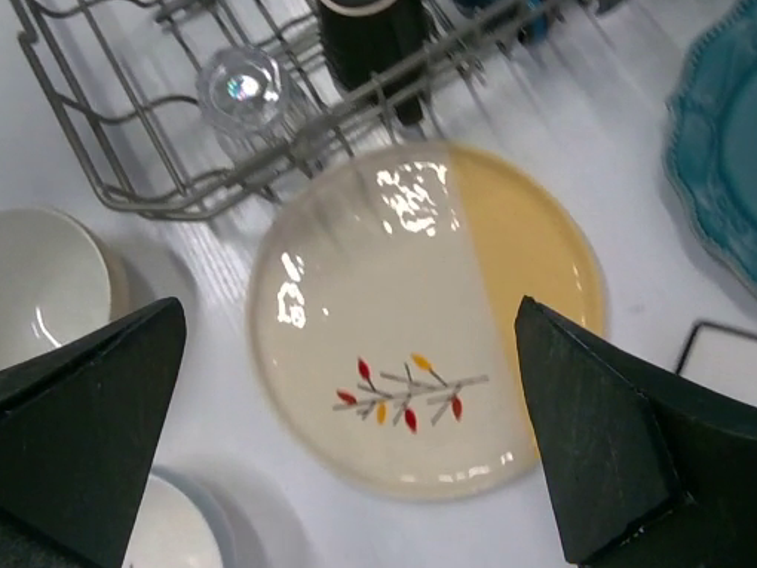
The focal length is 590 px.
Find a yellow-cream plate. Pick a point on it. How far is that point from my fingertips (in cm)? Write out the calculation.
Where the fingertips would meet: pixel (346, 314), depth ≈ 14.9 cm
Yellow-cream plate: pixel (423, 319), depth ≈ 34.8 cm
Ahead = object depth - fingertip depth = 34.8 - 14.9 = 19.9 cm
Right of the fingertips ≈ 3.8 cm
Down from the fingertips ≈ 2.8 cm
Total distance = sqrt(ahead^2 + right^2 + down^2) = sqrt(19.9^2 + 3.8^2 + 2.8^2) = 20.5 cm
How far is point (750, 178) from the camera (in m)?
0.334
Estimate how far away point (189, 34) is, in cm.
39.8
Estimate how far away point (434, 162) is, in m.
0.357
